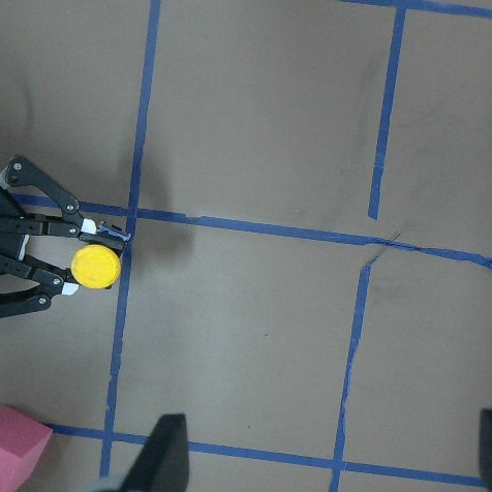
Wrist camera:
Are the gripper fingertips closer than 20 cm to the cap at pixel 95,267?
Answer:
no
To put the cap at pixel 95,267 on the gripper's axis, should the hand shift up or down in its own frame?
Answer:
up
